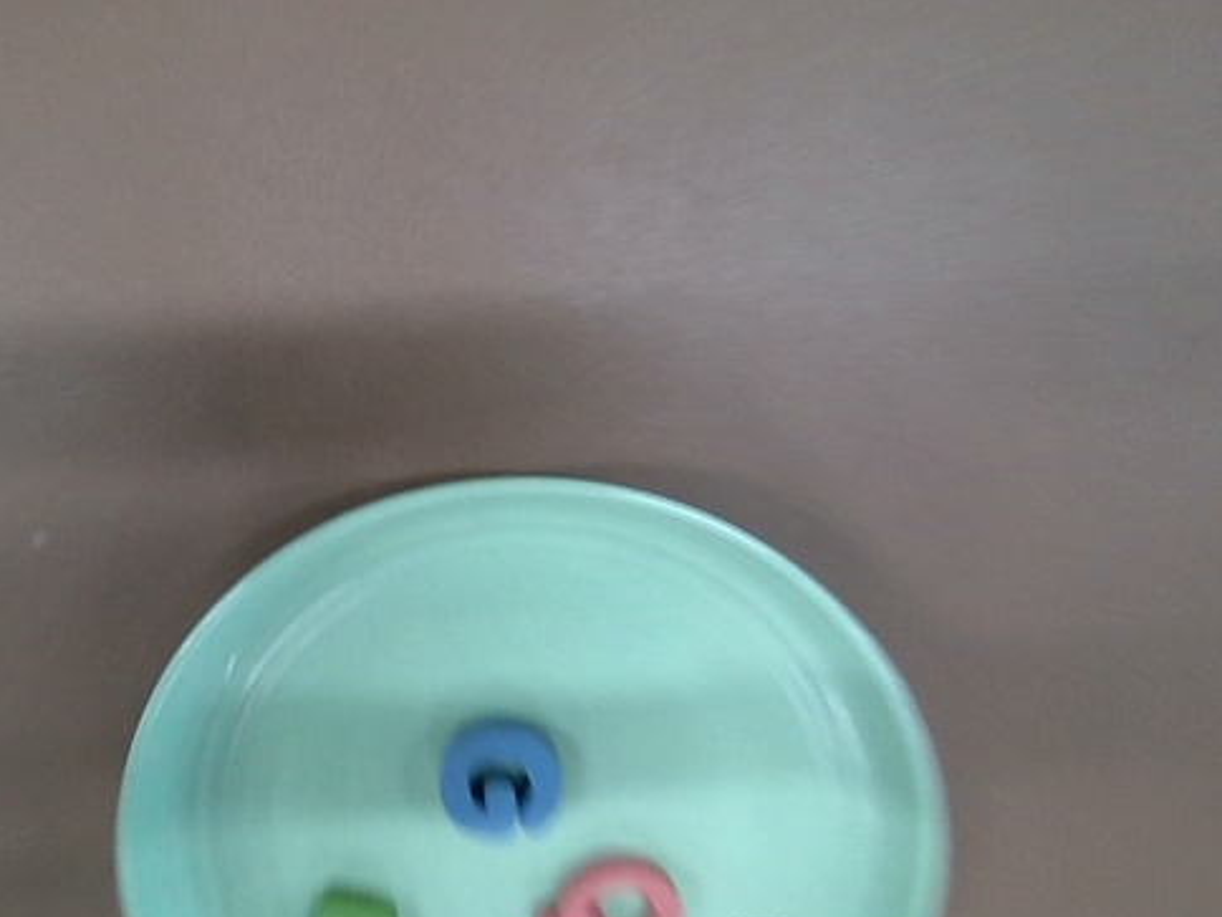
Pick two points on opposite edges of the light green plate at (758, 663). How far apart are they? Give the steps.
Real size: about 20.0 cm
Edges: (117, 833), (948, 833)
Size in pixels = 948 - 117 = 831 px
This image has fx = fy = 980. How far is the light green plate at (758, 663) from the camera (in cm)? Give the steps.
Depth = focal length * real size / size in pixels = 980 * 20.0 / 831 = 23.6 cm
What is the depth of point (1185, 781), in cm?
25.4
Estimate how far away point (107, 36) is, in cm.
21.3
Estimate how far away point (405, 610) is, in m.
0.241
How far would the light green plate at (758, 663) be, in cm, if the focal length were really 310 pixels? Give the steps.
Depth = focal length * real size / size in pixels = 310 * 20.0 / 831 = 7.5 cm
